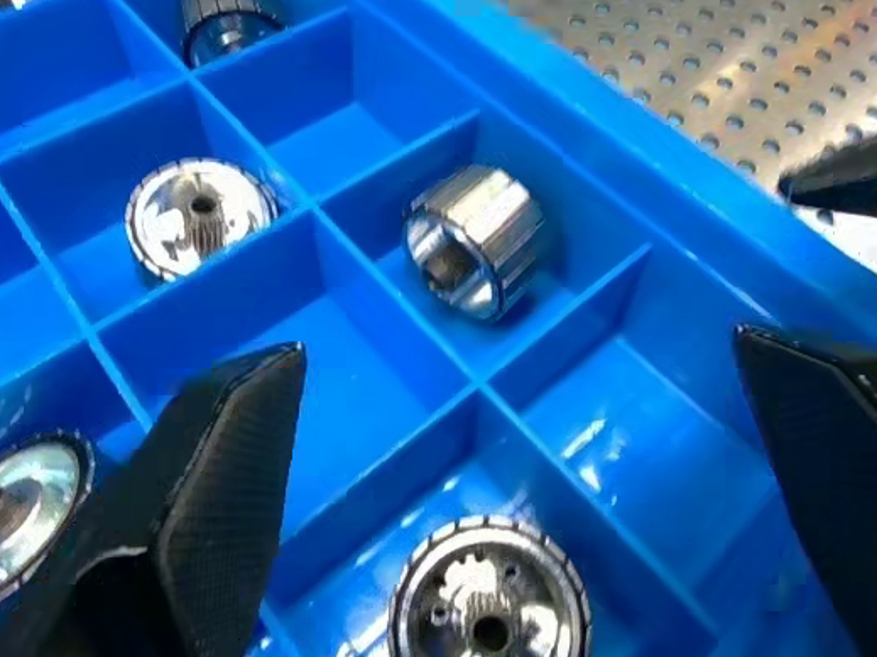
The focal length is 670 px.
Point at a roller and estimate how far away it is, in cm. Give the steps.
Location: (482, 608)
Endpoints: (396, 591), (585, 591)
Size in pixels = 585 − 396 = 189 px
True size ≈ 3.7 cm
Depth = focal length × true size ÷ size in pixels = 670 × 3.7 ÷ 189 = 13.1 cm
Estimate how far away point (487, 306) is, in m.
0.170
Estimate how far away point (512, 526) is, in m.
0.137
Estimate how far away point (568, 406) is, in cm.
16.6
